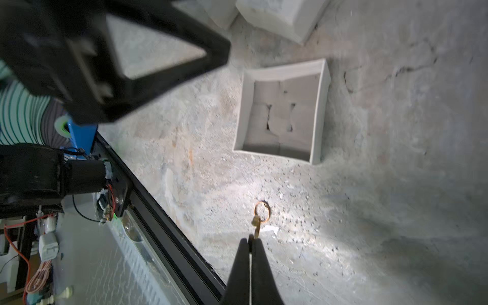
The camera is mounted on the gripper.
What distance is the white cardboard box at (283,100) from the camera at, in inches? 6.9in
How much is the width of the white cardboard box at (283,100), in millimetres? 86mm
